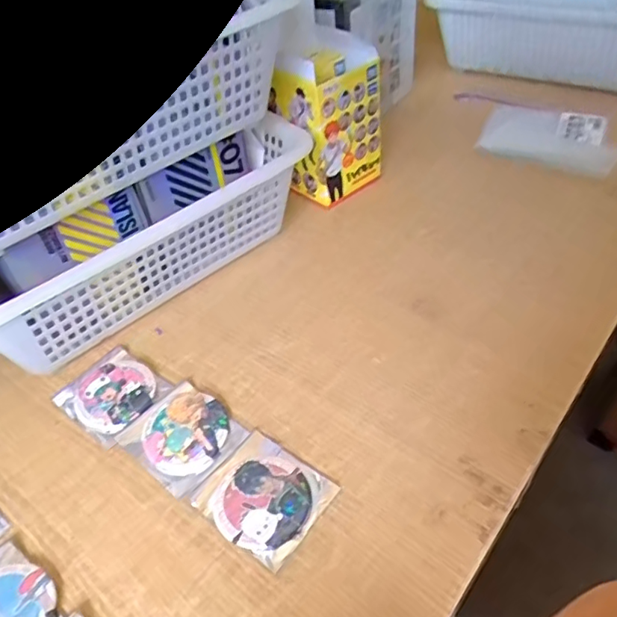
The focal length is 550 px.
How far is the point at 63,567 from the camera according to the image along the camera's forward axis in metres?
0.348

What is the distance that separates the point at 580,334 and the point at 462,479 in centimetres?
17.9

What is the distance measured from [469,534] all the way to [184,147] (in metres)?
0.353

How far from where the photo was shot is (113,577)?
341 mm

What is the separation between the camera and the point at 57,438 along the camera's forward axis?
0.421 meters

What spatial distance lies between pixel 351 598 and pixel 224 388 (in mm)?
184

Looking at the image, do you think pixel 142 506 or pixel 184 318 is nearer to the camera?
pixel 142 506

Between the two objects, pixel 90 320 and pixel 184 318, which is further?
pixel 184 318

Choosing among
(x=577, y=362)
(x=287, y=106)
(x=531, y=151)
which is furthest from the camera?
(x=531, y=151)

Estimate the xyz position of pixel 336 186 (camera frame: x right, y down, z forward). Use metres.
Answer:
(0.031, -0.133, 0.597)

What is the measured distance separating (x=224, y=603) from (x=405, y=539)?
4.56 inches

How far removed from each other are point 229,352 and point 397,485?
0.598ft

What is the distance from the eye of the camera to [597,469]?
1150mm

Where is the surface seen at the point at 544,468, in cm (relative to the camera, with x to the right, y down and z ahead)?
(51.2, 34.7, 118.6)

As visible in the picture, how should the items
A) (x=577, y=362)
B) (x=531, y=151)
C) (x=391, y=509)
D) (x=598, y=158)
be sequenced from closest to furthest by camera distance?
1. (x=391, y=509)
2. (x=577, y=362)
3. (x=598, y=158)
4. (x=531, y=151)

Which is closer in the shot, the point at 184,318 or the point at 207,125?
the point at 207,125

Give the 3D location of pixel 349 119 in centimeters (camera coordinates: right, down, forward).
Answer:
(4.3, -19.4, 56.3)

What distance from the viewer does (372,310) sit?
49.0 cm

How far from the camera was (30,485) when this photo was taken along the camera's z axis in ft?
1.290

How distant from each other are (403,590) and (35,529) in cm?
24.4

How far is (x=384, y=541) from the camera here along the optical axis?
13.49 inches

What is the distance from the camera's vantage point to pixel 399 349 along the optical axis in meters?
0.455

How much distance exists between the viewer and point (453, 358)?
444mm
